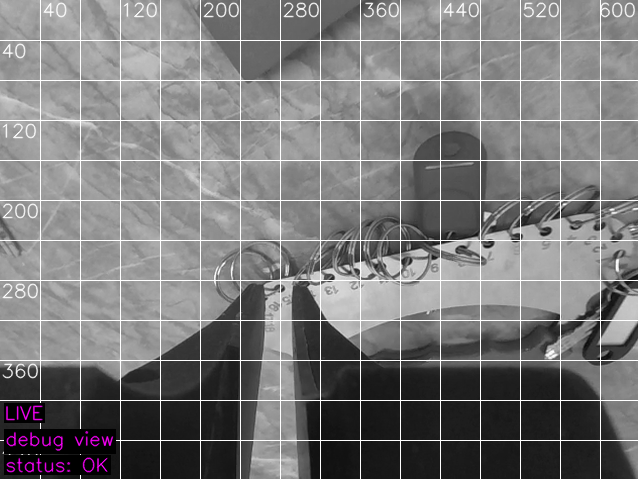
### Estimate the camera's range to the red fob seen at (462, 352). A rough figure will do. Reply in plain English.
The red fob seen at (462, 352) sits about 0.20 m away.

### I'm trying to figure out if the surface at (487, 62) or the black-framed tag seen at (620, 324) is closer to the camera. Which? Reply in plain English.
Pretty sure it's the surface at (487, 62).

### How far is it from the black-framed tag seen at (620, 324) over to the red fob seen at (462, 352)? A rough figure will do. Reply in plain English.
Looks like 0.06 m.

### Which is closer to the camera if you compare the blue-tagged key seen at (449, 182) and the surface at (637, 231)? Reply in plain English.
Going with the blue-tagged key seen at (449, 182).

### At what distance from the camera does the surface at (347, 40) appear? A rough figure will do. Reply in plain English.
Its depth is about 0.13 m.

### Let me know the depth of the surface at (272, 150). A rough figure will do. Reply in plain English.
That's 0.15 m.

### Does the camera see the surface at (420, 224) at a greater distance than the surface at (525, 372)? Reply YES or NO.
YES

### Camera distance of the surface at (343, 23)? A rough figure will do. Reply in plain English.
Around 0.13 m.

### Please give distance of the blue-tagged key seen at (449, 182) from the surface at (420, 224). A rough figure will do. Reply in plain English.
0.02 m

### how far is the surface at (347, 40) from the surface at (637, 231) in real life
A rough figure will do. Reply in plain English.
Around 0.13 m.

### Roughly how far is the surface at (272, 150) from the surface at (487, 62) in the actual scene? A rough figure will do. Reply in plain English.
They're about 0.07 m apart.

